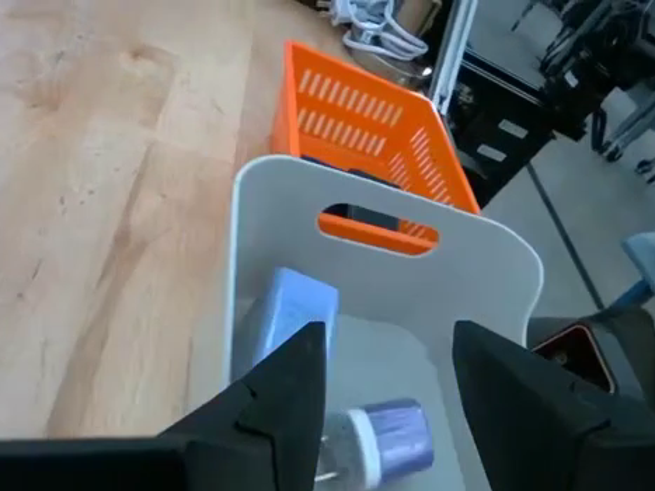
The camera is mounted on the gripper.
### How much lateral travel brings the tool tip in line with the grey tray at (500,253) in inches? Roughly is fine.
2 right

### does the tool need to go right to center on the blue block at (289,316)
no

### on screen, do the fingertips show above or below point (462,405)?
above

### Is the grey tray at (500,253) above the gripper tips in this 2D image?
yes

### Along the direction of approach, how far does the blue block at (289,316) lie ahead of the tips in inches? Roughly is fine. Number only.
2

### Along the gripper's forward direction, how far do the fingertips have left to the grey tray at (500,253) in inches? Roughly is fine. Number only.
3

